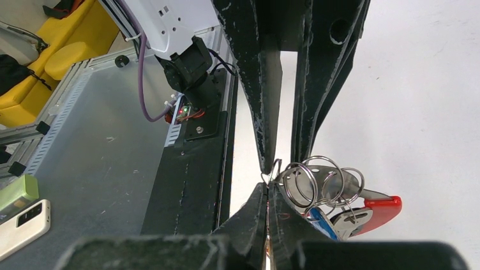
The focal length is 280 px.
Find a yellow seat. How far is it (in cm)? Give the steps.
Position in the image: (76, 52)
Opposite edges: (46, 73), (88, 46)
Span in the image = √((88 - 46)² + (73 - 46)²) = 50 px
Actual span ≈ 36.6 cm
Depth = focal length · actual span / span in the image = 280 · 36.6 / 50 = 205.0 cm
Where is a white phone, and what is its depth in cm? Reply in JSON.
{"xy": [29, 225], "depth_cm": 52.1}
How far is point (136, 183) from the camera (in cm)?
51.5
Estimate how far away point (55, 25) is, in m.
2.504
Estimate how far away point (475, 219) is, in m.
0.327
